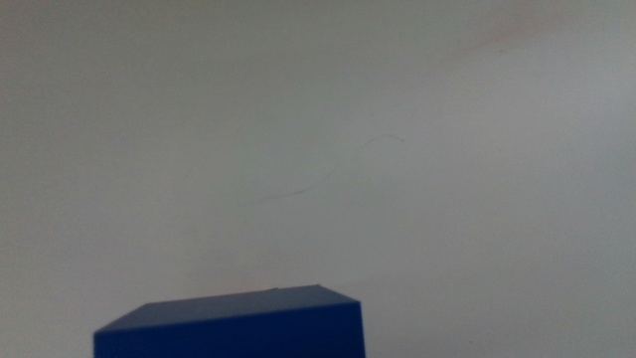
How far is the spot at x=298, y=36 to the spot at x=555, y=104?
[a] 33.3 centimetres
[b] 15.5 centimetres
[b] 15.5 centimetres
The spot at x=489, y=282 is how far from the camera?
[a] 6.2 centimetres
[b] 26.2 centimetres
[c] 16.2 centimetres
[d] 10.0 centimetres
[b] 26.2 centimetres
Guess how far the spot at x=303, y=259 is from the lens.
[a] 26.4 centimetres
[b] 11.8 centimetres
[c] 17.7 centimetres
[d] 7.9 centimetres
[a] 26.4 centimetres
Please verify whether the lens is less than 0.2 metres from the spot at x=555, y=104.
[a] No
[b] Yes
[a] No
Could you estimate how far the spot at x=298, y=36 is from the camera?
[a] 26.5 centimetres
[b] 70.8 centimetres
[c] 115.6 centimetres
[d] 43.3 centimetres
[a] 26.5 centimetres
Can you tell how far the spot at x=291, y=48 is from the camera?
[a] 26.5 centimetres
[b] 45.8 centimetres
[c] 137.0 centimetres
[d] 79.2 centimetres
[a] 26.5 centimetres
